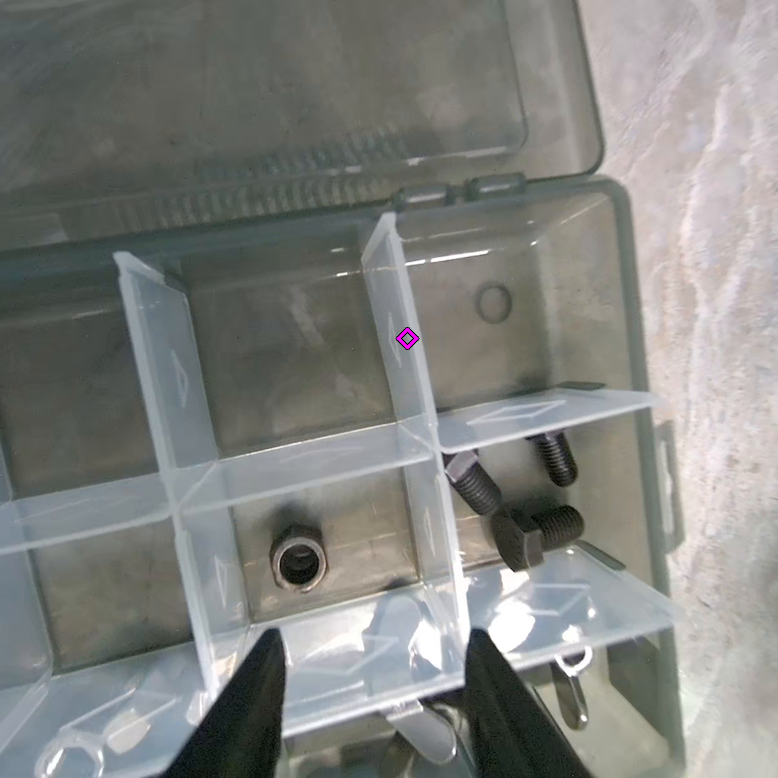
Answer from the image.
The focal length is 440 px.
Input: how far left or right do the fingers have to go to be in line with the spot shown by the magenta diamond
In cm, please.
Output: 1.1 centimetres to the right
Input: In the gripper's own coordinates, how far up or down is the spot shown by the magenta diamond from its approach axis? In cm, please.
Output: 4.8 centimetres up
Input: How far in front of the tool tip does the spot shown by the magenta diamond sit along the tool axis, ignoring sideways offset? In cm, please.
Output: 5.3 centimetres
